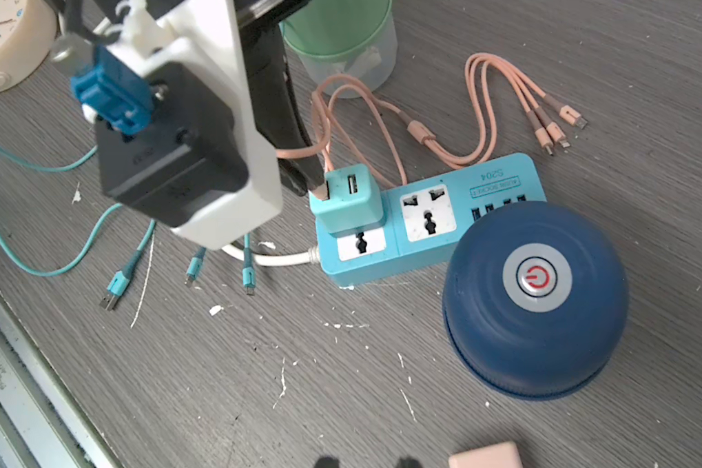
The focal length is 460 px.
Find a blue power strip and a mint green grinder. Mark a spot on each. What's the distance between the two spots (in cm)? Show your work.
Blue power strip: pixel (430, 210), depth: about 31.5 cm
Mint green grinder: pixel (338, 32), depth: about 32.9 cm
Difference in the image plane: about 13.4 cm
Depth difference = 32.9 - 31.5 = 1.4 cm
Total distance = sqrt(difference in the image plane^2 + depth difference^2) = sqrt(13.4^2 + 1.4^2) = 13.5 cm
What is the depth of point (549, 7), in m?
0.40
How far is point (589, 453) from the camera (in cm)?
27.4
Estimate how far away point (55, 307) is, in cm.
39.4
